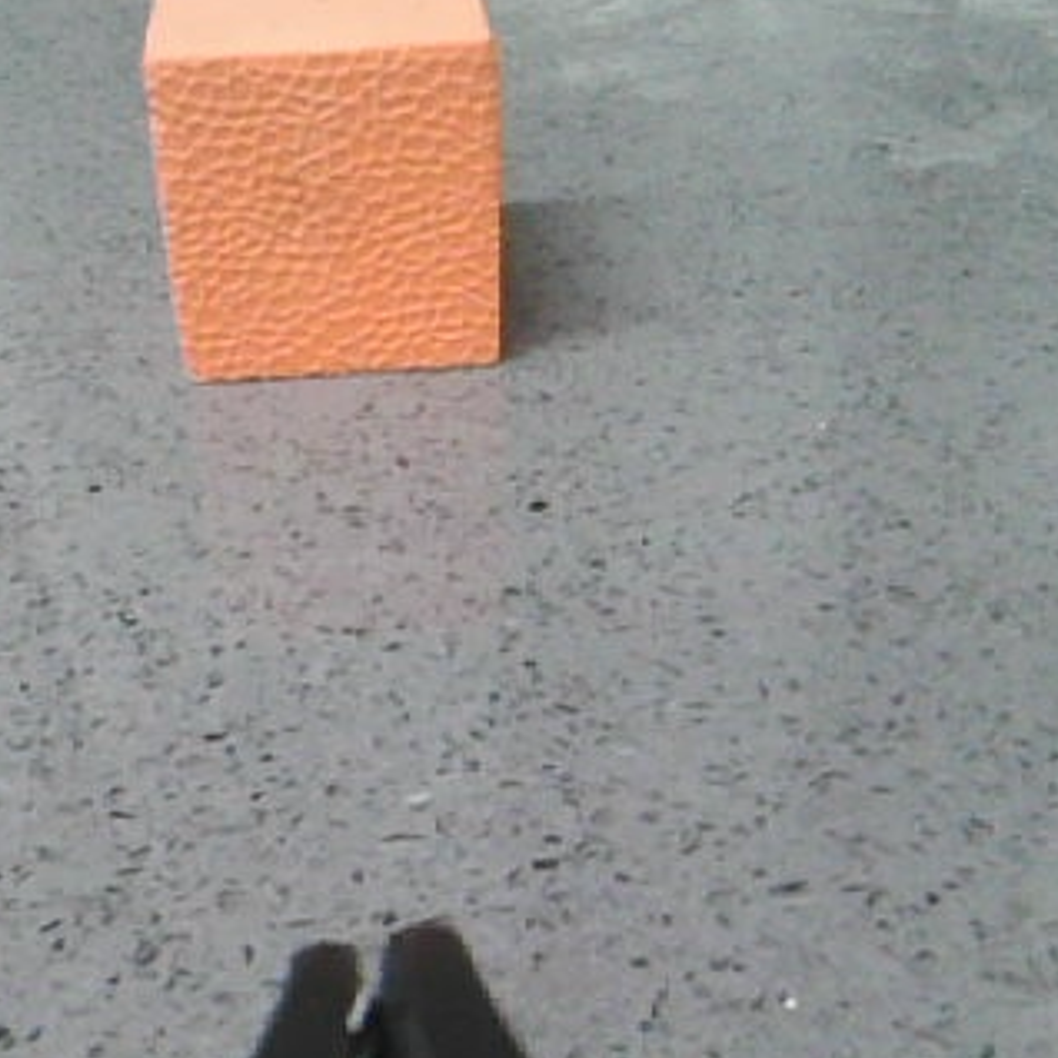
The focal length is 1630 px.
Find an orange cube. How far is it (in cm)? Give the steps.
Pixel: (324, 161)
Edges: (156, 174), (505, 152)
Apparent span = √((505 − 156)² + (174 − 152)²) = 350 px
Physical span ≈ 6.0 cm
Distance = focal length × physical span / apparent span = 1630 × 6.0 / 350 = 27.9 cm
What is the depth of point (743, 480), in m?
0.268
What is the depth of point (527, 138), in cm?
40.5
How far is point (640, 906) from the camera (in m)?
0.193
